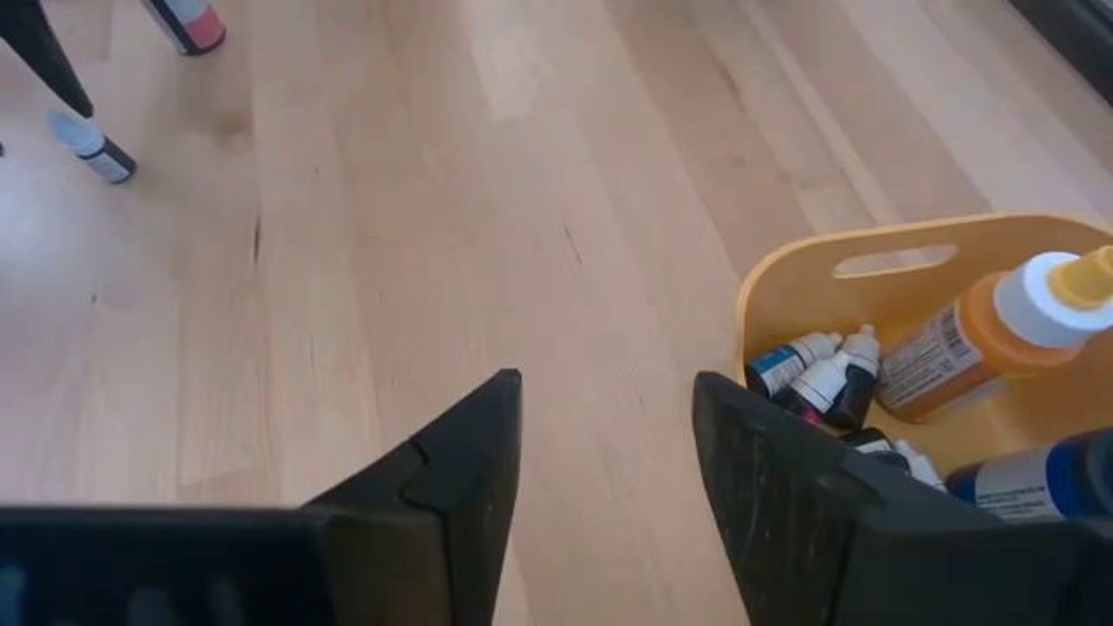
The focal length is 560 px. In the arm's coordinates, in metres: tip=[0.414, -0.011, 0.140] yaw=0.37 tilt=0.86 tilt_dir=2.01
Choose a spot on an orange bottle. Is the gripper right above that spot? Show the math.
Orange bottle: pixel (974, 339)
Spot straight below the gripper: (605, 519)
Error right in the picture ≈ 0.126 m
Error up in the picture ≈ 0.046 m
Picture right, in the arm's axes = (cos(yaw), sin(yaw)) = (cos(0.37), sin(0.37)) = (0.932, 0.362)
Picture up, in the arm's axes = (-sin(yaw), cos(yaw)) = (-0.362, 0.932)
Move = error right · picture right + error up · picture up = 0.126 · (0.932, 0.362) + 0.046 · (-0.362, 0.932) = (0.101, 0.088) m
Goal = tip + move = (0.414, -0.011) + (0.101, 0.088) = (0.515, 0.077) m
Length of the move = √(0.101² + 0.088²) = 0.134 m
Lined up (within 0.02 m)? 0.134 ≥ 0.02, so no
